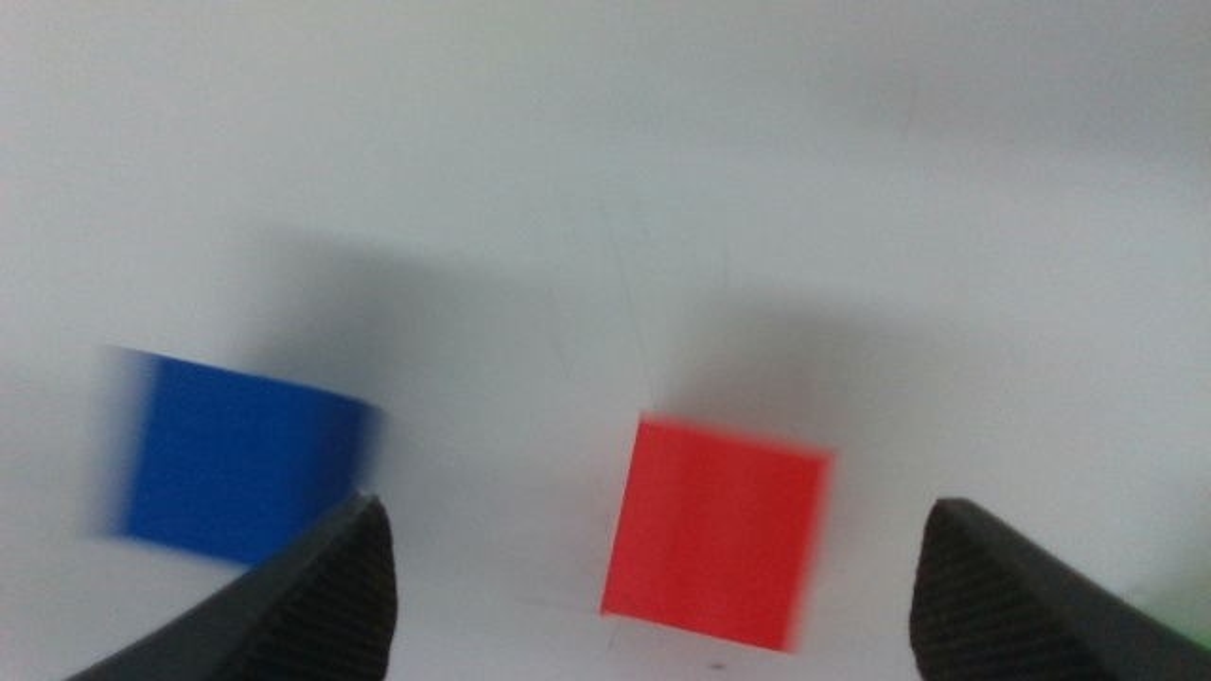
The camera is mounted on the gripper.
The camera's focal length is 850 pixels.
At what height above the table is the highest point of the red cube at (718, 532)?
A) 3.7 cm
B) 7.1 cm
A
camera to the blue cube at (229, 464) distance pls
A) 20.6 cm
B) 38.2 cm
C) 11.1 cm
A
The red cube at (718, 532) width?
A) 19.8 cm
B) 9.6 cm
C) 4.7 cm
C
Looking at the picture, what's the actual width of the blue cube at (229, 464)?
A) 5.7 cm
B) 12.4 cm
A
